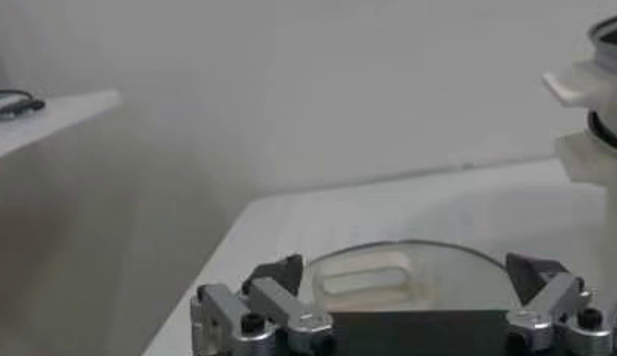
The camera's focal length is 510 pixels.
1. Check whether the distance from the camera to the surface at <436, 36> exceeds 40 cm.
Yes
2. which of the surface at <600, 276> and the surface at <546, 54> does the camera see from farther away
The surface at <546, 54>
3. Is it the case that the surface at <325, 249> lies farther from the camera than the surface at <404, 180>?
No
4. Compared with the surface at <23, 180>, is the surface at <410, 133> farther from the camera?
No
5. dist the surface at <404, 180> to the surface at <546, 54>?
27 cm
